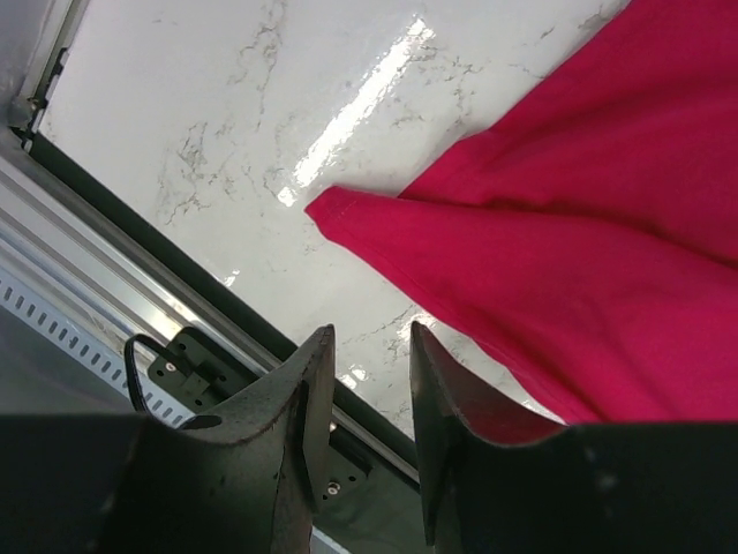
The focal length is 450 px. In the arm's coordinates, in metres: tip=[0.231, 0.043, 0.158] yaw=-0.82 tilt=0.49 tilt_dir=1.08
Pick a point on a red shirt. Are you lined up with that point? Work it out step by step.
Red shirt: at (577, 266)
Where the gripper would land: (410, 218)
Offset right in the picture ~ 0.103 m
Offset up in the picture ~ -0.028 m
Picture right, in the arm's axes = (cos(yaw), sin(yaw)) = (cos(-0.82), sin(-0.82)) = (0.682, -0.731)
Picture up, in the arm's axes = (-sin(yaw), cos(yaw)) = (0.731, 0.682)
Move = offset right * picture right + offset up * picture up = 0.103 * (0.682, -0.731) + (-0.028) * (0.731, 0.682) = (0.050, -0.094) m
Target = tip + move = (0.231, 0.043) + (0.050, -0.094) = (0.281, -0.051) m
Distance to move = sqrt(0.050**2 + (-0.094)**2) = 0.106 m
Lined up (within 0.02 m)? 0.106 >= 0.02, so no
